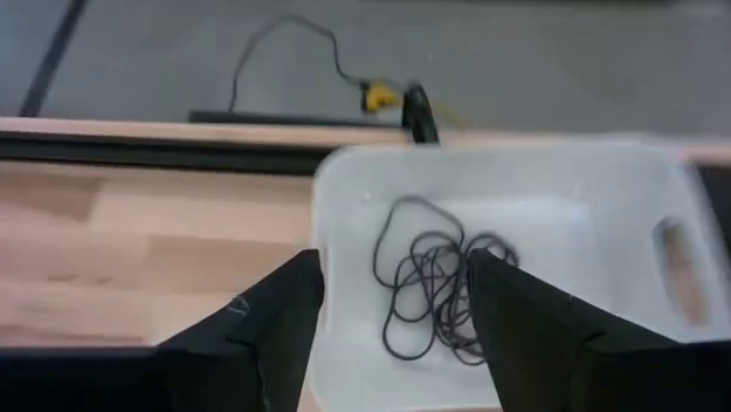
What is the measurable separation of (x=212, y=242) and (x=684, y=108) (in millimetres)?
1578

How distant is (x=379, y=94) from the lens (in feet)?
4.374

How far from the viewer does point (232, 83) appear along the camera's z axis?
1386 mm

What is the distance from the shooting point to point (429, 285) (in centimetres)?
26.3

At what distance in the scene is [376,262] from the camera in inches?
10.65

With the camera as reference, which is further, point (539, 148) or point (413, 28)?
point (413, 28)

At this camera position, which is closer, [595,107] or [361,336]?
[361,336]

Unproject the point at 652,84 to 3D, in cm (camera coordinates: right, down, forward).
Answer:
(98.8, -41.7, 130.0)

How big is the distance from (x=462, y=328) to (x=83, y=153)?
0.320 metres

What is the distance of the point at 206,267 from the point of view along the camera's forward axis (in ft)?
0.915

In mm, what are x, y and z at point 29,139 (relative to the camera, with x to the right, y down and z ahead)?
(-274, -54, 307)

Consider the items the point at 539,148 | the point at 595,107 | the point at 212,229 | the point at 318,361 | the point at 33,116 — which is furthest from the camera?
the point at 33,116

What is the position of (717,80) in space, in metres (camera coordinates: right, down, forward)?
(1.199, -0.428, 1.288)

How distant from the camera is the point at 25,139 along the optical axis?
0.307 meters

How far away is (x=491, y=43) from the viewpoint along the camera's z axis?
1.393 m

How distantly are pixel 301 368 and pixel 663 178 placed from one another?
8.79 inches

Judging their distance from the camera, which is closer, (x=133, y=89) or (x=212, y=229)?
(x=212, y=229)

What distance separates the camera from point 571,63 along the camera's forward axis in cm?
134.8

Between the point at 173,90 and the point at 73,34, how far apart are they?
1.801 feet

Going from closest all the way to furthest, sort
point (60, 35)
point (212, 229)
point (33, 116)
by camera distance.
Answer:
point (212, 229) < point (33, 116) < point (60, 35)

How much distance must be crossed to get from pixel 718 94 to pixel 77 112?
2.245 metres

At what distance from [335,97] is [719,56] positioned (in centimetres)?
134.8

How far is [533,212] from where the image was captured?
274 mm
